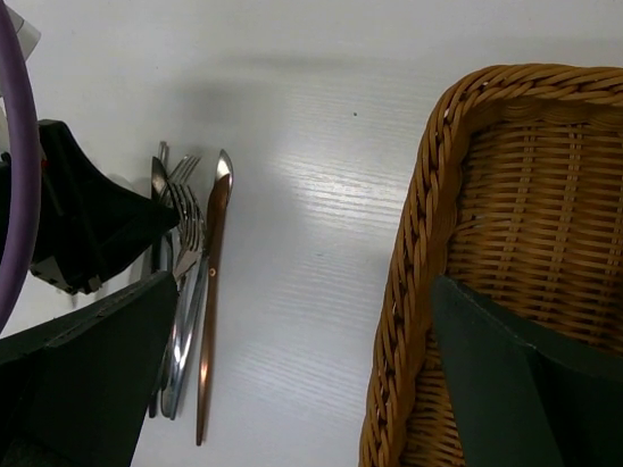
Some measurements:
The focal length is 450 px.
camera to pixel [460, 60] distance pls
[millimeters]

Maybe 274 millimeters.

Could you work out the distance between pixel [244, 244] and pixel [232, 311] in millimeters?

It comes to 52 millimeters.

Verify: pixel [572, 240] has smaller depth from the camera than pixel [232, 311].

yes

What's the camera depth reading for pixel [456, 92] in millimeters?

I'd estimate 217 millimeters.

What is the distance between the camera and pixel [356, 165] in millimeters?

I'd say 300 millimeters.

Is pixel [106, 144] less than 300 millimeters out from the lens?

no

